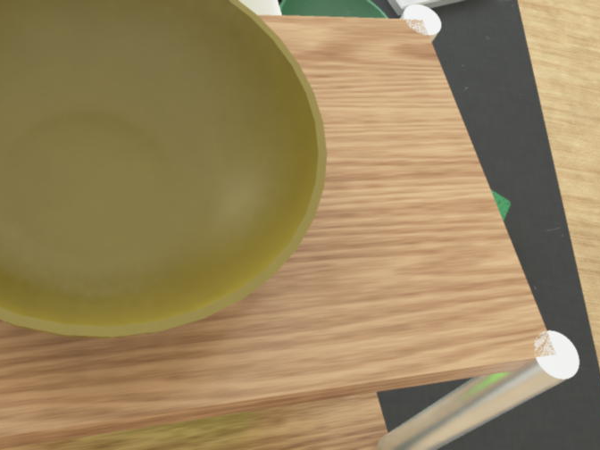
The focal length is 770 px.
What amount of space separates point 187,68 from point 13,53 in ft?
0.205

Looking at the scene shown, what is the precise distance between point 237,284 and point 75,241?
6.2 cm

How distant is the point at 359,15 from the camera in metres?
0.814

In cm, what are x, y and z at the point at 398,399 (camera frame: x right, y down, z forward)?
(8.0, 14.1, 63.1)

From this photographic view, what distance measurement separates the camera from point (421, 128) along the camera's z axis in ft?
1.098

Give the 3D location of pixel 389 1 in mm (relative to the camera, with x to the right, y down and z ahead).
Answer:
(99, -248, 861)

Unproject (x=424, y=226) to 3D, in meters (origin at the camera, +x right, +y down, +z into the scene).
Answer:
(0.049, 0.001, 0.309)

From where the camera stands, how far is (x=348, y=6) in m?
0.813

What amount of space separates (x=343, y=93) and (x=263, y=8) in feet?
0.345

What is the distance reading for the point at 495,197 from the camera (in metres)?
0.729

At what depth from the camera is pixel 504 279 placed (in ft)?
1.010

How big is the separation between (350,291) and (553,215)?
552 mm

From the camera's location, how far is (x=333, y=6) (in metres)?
0.812

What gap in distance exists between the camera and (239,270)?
24.3 cm

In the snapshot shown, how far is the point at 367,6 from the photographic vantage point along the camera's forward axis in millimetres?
809

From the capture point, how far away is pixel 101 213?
0.263 metres

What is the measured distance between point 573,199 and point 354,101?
5.067ft
